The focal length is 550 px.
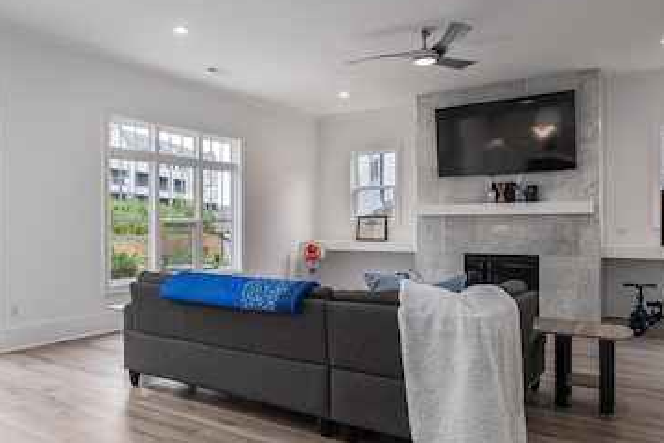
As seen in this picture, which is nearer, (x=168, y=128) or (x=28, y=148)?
(x=28, y=148)

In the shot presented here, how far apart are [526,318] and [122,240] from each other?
4.24 metres

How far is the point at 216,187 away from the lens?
7228 millimetres

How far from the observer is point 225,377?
3.36 metres

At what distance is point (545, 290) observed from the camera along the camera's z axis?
6877mm

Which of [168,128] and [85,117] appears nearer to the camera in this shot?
[85,117]

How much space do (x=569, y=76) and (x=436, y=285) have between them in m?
4.65

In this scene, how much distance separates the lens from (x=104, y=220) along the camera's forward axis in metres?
5.47

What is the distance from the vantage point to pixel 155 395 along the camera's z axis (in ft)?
11.7

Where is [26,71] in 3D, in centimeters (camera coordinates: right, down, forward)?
(-281, -138, 475)

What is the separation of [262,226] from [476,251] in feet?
9.45

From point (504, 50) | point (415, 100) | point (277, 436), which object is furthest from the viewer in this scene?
point (415, 100)

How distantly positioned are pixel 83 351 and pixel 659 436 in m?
4.20

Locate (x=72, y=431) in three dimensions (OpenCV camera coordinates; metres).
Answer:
(-1.43, 1.16, 2.89)

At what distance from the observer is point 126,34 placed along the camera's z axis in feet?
16.0

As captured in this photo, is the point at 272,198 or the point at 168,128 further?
the point at 272,198

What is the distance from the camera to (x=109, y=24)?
4645 mm

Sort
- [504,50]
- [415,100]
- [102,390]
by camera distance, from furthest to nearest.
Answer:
[415,100], [504,50], [102,390]

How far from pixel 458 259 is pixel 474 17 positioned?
3.37m

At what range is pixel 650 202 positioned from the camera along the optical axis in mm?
6985

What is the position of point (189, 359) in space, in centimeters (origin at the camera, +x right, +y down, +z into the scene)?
(-94, 89, 351)

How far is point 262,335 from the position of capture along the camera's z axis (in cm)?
321

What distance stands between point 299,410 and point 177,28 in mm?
3473
